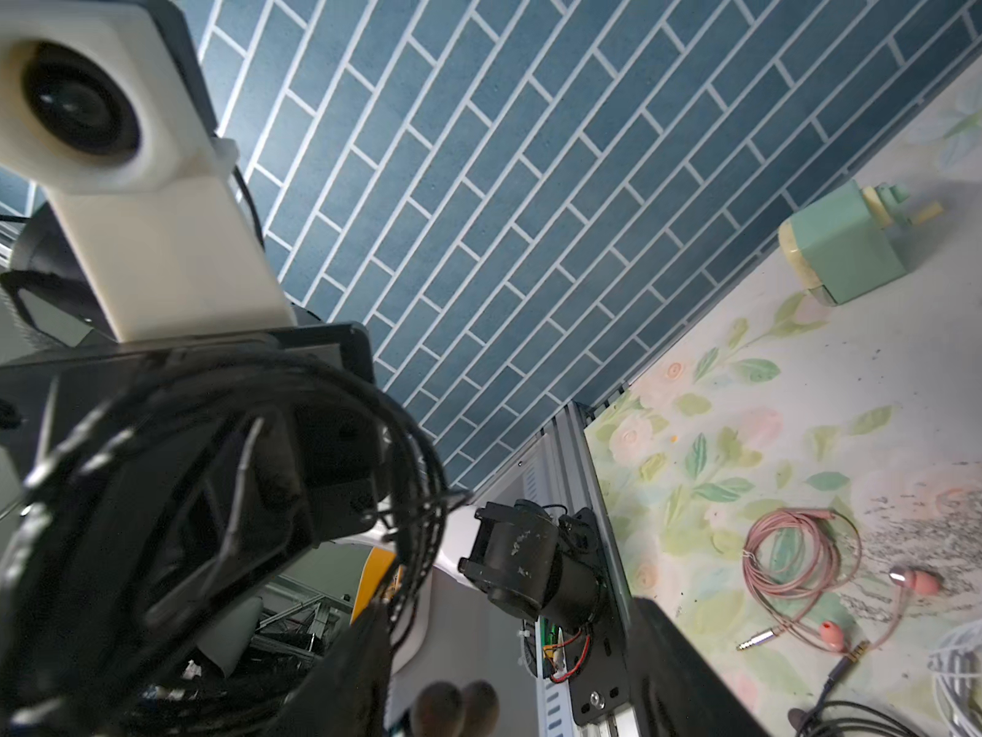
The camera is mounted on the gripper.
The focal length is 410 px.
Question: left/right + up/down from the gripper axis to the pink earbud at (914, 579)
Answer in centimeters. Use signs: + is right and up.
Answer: (25.4, -12.5)

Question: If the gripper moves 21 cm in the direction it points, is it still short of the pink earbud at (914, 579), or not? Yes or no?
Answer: No

